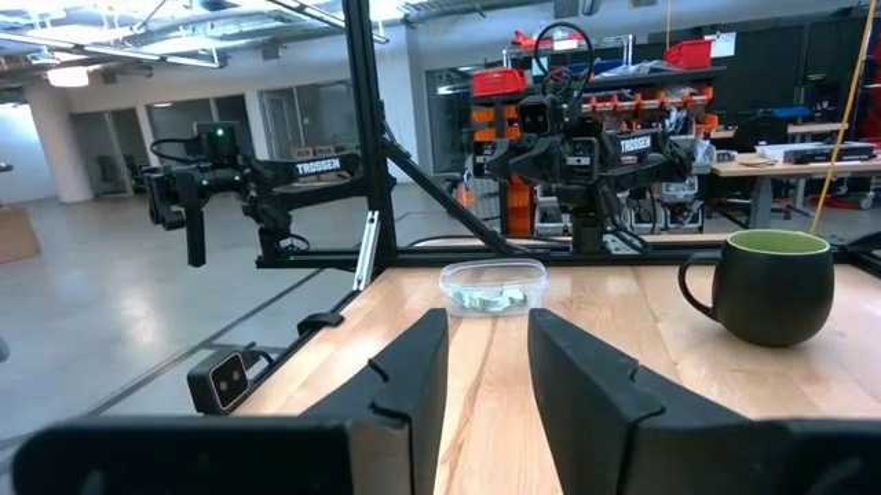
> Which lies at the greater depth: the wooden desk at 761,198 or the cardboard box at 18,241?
That's the cardboard box.
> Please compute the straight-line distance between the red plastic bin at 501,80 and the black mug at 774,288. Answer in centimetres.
The distance is about 226.9 cm.
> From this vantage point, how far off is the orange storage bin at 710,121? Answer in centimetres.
Somewhere near 200.8 cm.
